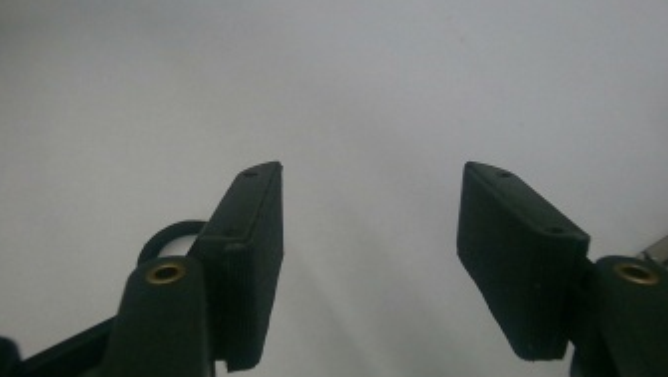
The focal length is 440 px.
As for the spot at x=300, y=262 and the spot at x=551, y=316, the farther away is the spot at x=300, y=262.
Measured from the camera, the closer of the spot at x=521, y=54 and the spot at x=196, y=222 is the spot at x=196, y=222.
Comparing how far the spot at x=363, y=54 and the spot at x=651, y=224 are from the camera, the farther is the spot at x=363, y=54.
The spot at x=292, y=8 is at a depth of 27.2 centimeters.
